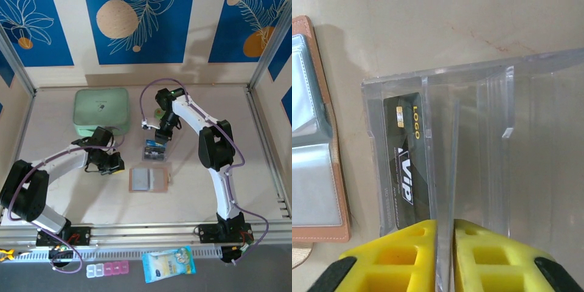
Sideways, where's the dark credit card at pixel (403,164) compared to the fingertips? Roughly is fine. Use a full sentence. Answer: The lateral offset of the dark credit card at pixel (403,164) from the gripper fingertips is 2 centimetres left.
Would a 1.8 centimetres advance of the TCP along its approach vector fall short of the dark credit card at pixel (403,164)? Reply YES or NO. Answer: YES.
